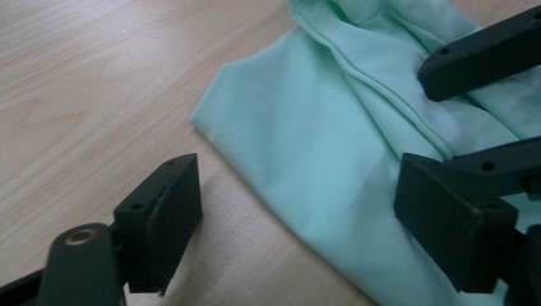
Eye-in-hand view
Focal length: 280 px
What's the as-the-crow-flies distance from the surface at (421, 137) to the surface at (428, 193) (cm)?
I get 2.7 centimeters.
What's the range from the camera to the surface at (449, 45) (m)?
Close to 0.096 meters.
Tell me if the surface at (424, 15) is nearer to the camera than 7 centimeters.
No
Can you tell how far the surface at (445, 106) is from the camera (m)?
0.104 meters from the camera.
